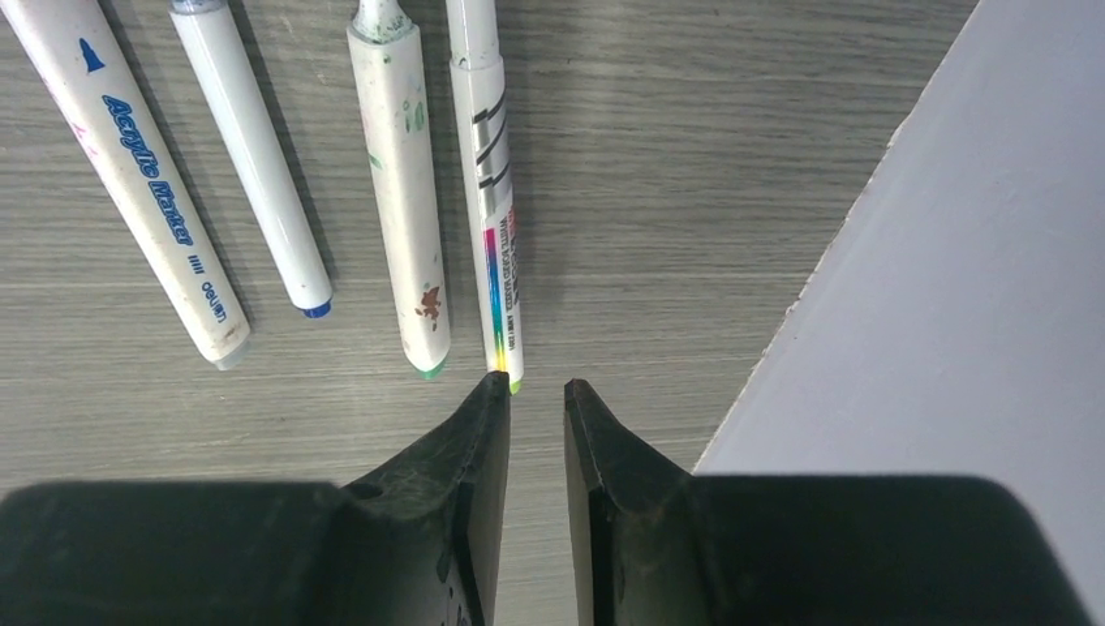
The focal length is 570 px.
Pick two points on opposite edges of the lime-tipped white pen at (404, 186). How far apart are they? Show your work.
Physical span ≈ 1.2 cm
Edge pixels: (376, 191), (433, 183)
Apparent span = √((433 − 376)² + (191 − 183)²) = 58 px
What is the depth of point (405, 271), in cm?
13.4
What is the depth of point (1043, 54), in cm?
12.1
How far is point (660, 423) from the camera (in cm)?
21.9
